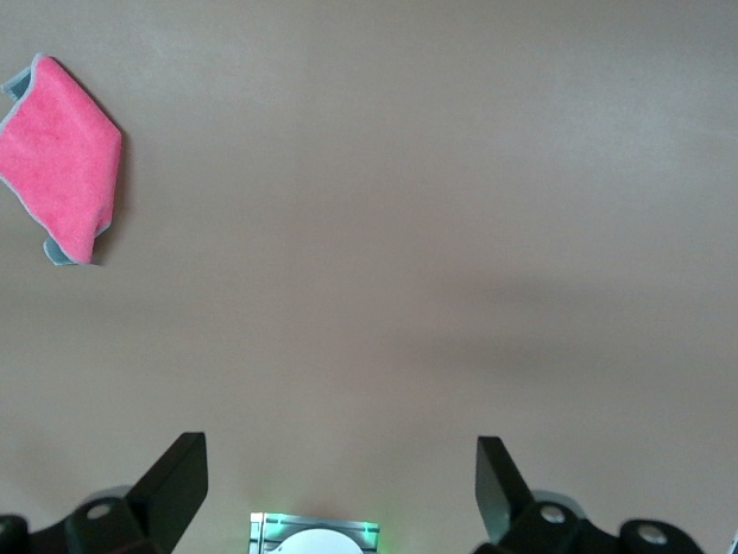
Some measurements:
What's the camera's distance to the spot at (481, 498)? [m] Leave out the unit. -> 0.138
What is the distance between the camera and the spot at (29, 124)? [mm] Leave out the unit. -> 539
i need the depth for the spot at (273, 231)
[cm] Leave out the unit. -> 57.9
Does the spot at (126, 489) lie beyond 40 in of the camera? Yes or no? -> No.
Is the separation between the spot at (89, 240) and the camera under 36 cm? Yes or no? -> No.
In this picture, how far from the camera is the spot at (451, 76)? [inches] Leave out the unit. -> 20.9
